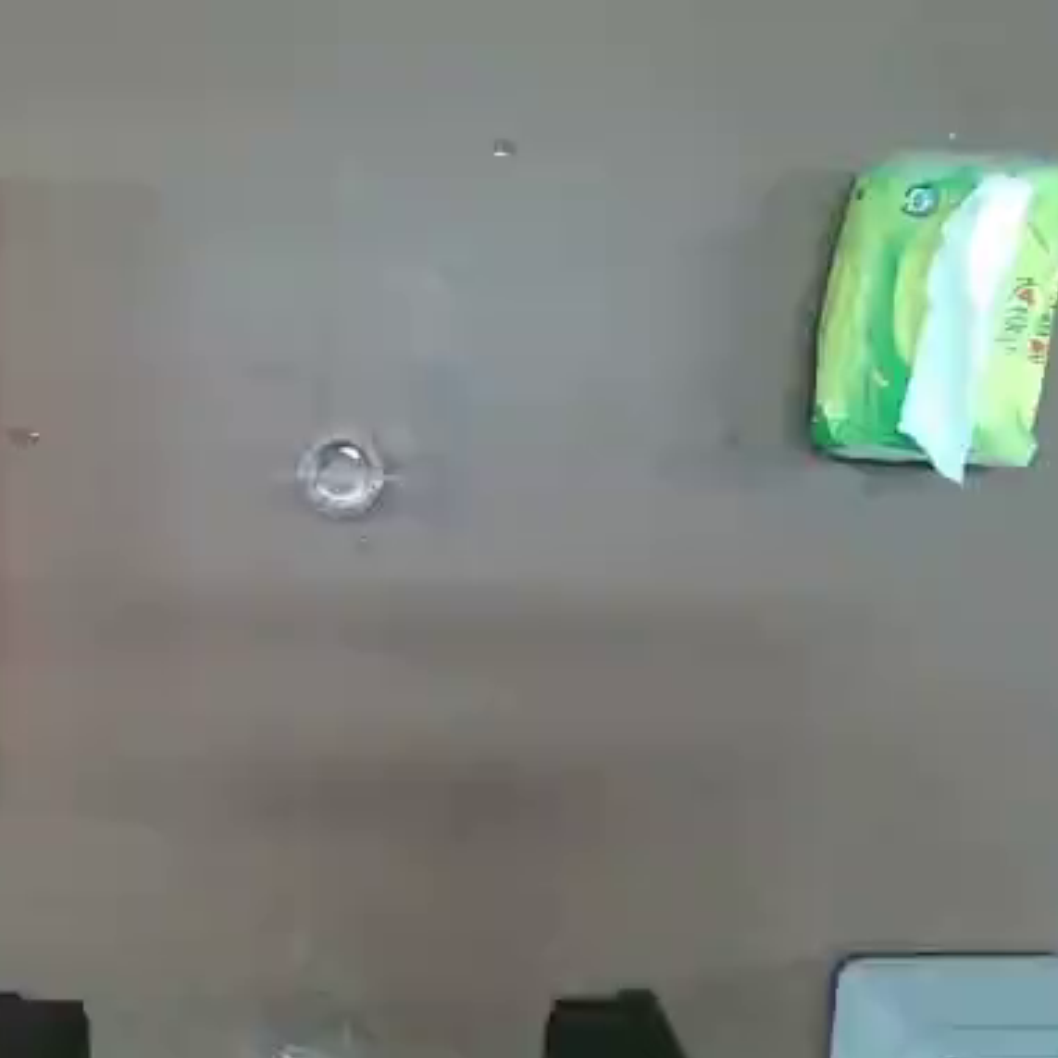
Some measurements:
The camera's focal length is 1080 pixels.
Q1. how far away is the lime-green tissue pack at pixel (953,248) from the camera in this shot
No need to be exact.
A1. approx. 47 cm

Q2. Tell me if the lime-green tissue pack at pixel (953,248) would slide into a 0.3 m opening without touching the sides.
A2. yes

